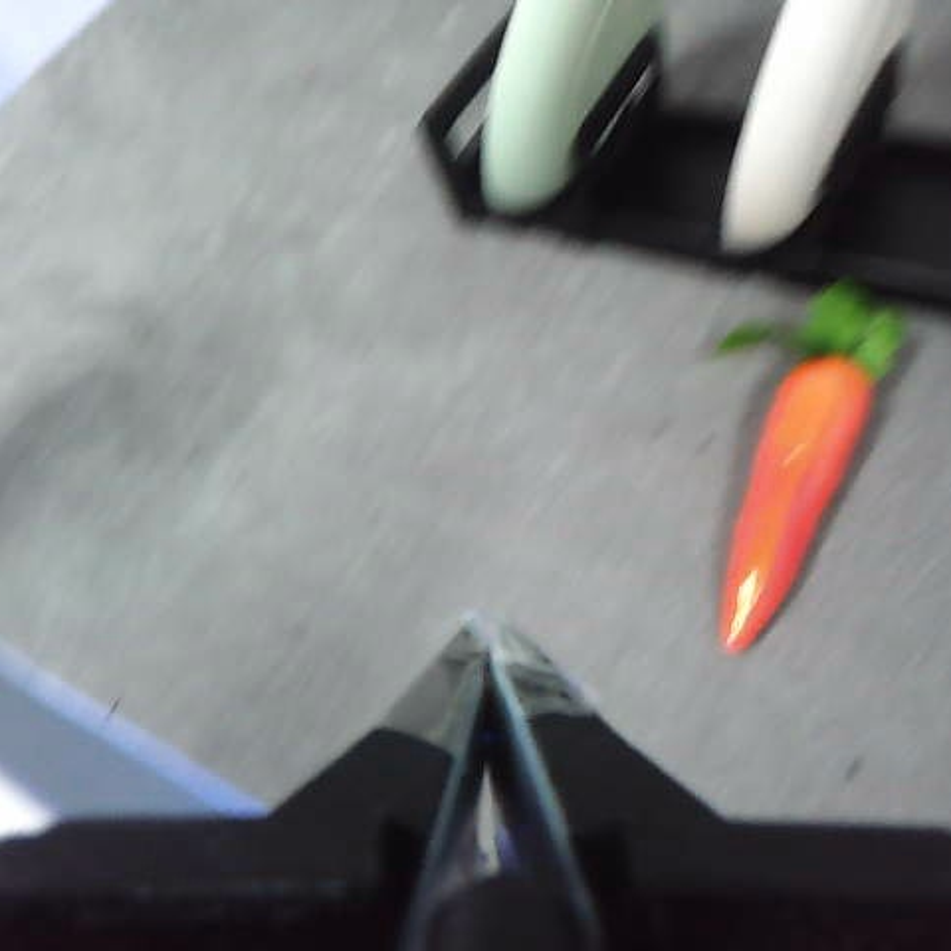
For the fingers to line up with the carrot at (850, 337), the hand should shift 6.7 inches to the right.
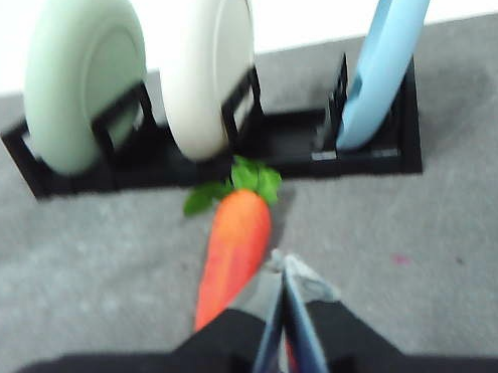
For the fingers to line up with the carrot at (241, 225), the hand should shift 1.2 inches to the left.
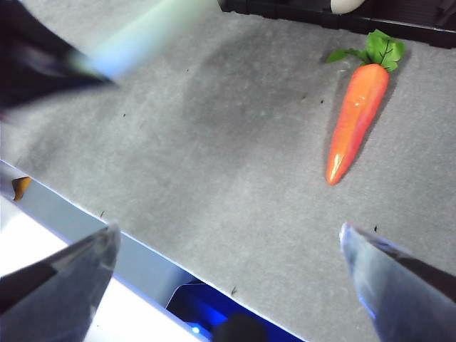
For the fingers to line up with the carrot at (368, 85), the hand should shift 5.7 inches to the right.
